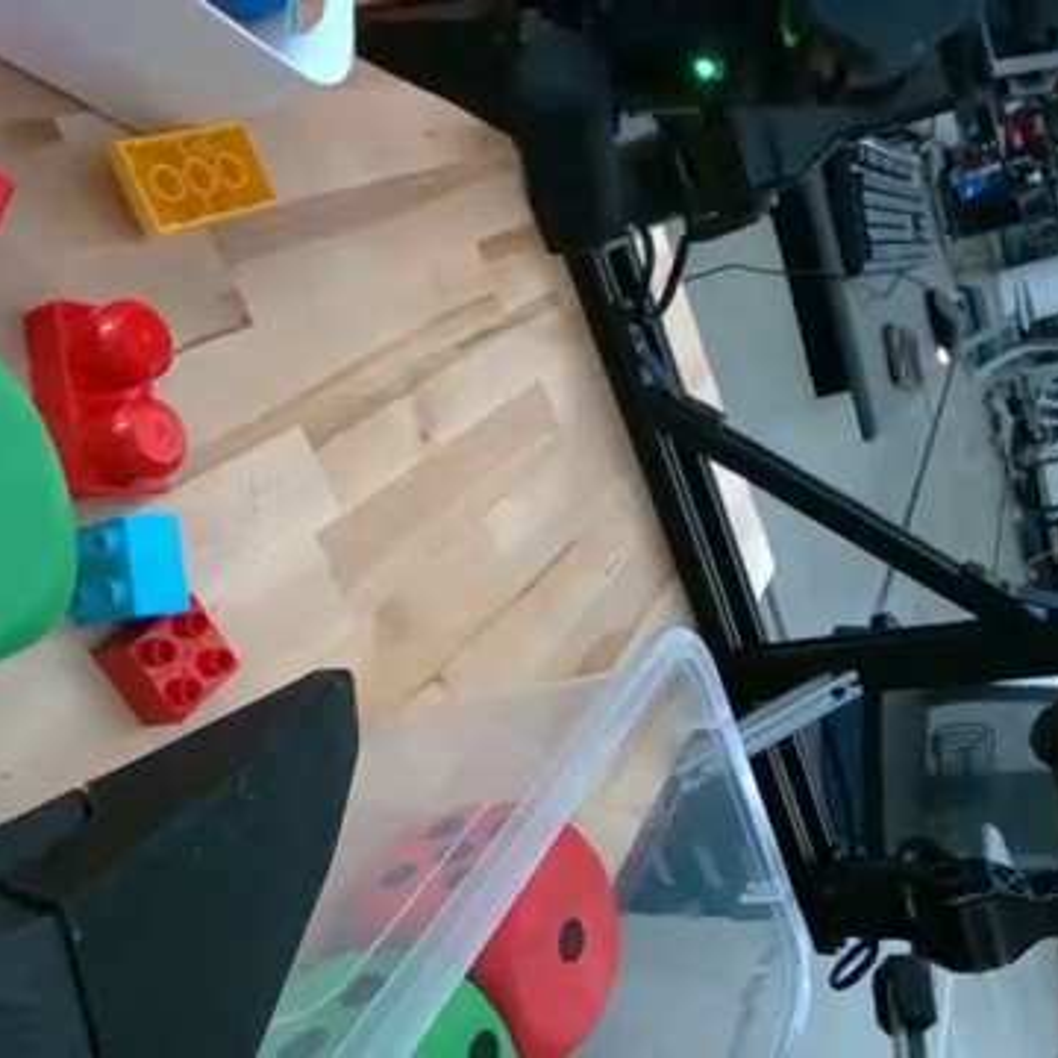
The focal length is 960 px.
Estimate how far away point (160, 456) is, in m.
0.30
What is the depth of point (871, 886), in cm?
79.2
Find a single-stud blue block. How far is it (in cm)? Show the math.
Position in the image: (130, 568)
Opposite edges: (119, 519), (132, 618)
Span in the image = √((132 - 119)² + (618 - 519)²) = 100 px
Physical span ≈ 3.1 cm
Depth = focal length × physical span / span in the image = 960 × 3.1 / 100 = 29.8 cm
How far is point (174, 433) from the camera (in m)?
0.31
